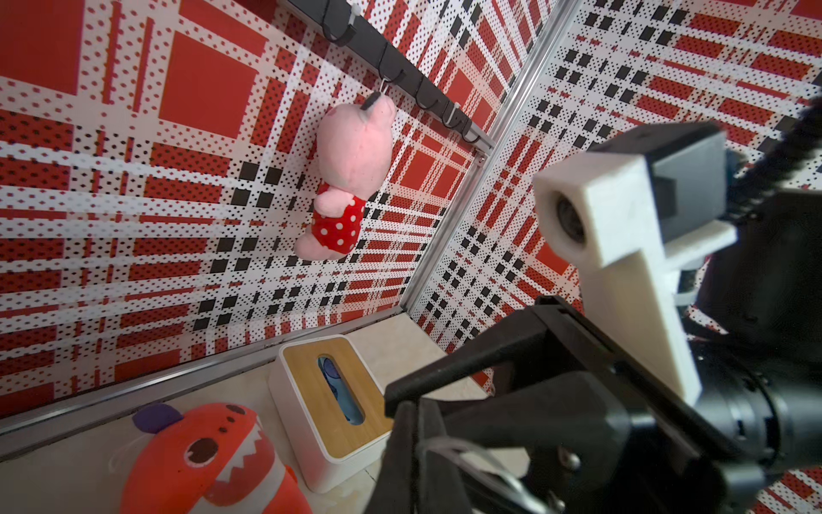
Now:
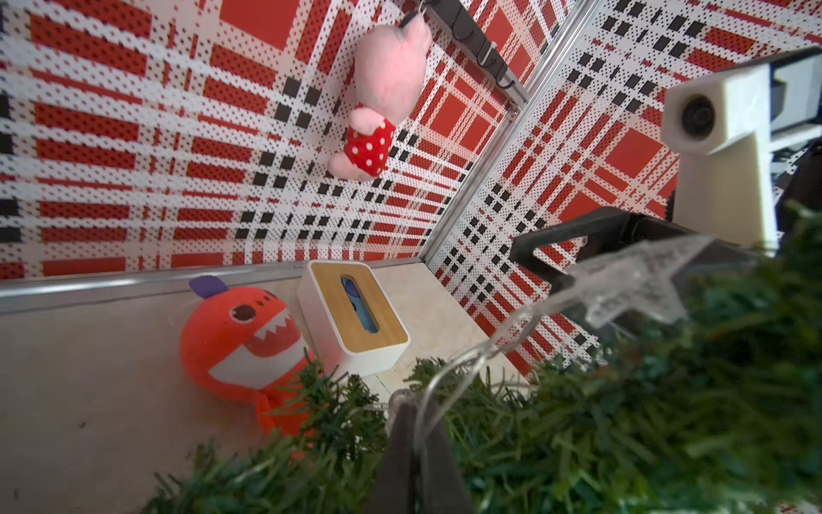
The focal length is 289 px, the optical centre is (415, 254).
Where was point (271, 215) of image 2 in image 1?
[235, 298]
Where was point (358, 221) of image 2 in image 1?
[333, 284]
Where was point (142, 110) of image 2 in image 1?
[67, 223]
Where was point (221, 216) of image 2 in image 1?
[175, 312]
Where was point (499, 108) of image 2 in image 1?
[467, 156]
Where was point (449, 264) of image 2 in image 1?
[431, 310]
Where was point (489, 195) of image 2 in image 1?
[465, 238]
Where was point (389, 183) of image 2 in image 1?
[363, 241]
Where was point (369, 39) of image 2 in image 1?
[331, 122]
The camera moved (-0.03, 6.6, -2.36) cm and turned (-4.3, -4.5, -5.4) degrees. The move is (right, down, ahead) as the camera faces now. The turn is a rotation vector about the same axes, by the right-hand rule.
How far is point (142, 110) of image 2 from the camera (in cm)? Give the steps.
Same point in image 1: (67, 223)
Lens distortion: small, but non-square pixels can throw off triangulation
Estimated depth ≈ 29.8 cm
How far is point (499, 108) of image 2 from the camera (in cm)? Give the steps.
Same point in image 1: (467, 156)
Lens distortion: small, but non-square pixels can throw off triangulation
Estimated depth ≈ 66.7 cm
